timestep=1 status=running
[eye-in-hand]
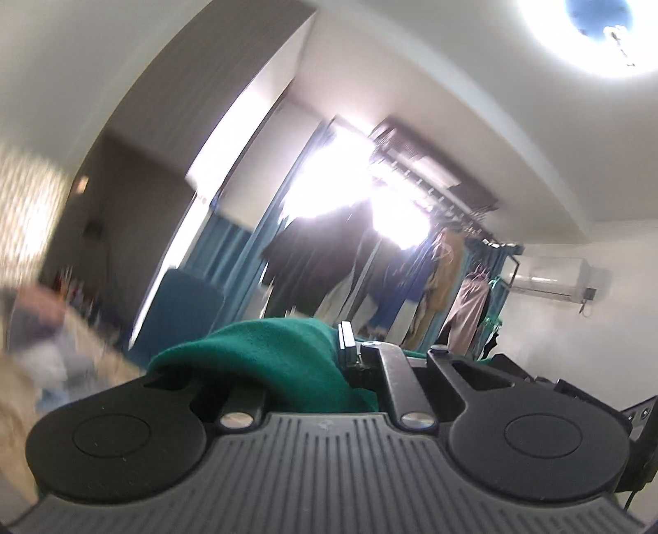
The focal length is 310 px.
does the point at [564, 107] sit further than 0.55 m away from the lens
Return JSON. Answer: {"estimate": true}
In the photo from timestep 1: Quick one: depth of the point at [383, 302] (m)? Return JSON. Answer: {"estimate_m": 2.00}
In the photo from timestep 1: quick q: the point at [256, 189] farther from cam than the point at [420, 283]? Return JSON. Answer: {"estimate": true}
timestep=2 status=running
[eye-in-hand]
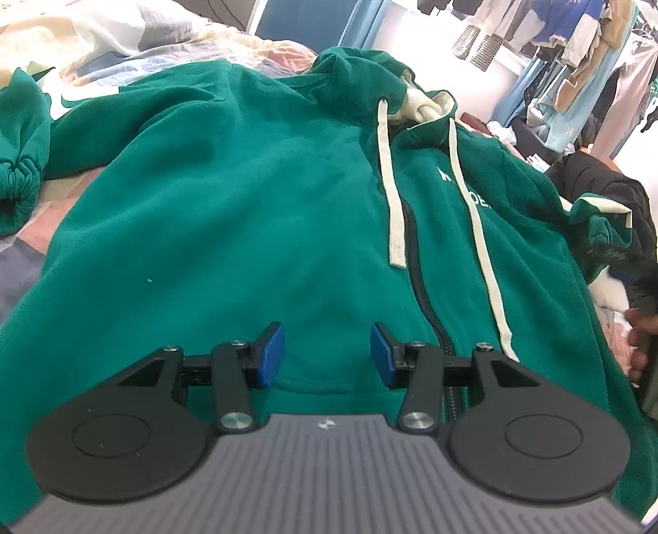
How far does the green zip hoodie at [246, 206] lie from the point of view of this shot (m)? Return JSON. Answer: {"estimate_m": 0.21}
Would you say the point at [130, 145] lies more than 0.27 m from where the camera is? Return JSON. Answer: {"estimate": false}
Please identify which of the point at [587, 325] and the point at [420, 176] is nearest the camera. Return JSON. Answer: {"estimate": "point at [587, 325]"}
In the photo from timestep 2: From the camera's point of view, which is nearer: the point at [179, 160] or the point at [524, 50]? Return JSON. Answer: {"estimate": "point at [179, 160]"}
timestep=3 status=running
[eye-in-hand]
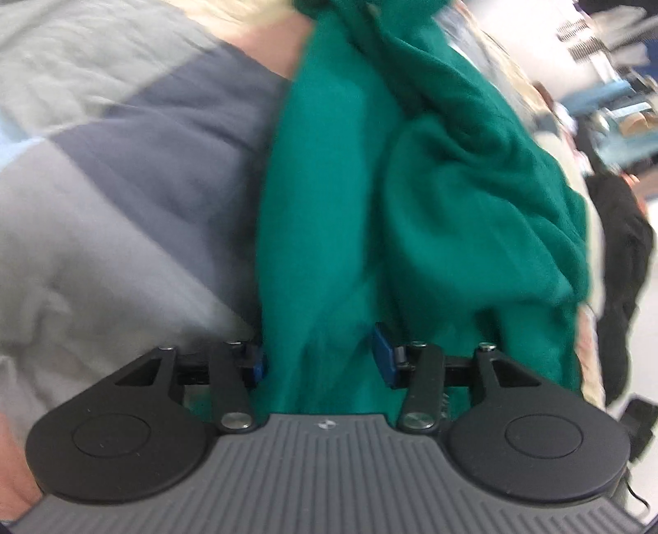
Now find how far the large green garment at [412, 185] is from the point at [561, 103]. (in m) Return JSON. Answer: {"estimate_m": 2.89}
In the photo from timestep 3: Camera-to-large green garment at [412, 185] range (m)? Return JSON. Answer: {"estimate_m": 0.20}
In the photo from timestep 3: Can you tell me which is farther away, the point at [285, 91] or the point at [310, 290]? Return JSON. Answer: {"estimate": "point at [285, 91]"}
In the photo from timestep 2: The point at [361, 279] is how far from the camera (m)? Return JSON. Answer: {"estimate_m": 0.20}
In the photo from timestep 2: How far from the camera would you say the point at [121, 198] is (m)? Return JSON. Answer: {"estimate_m": 0.16}
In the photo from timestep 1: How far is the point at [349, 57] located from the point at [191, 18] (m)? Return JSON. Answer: {"estimate_m": 1.07}
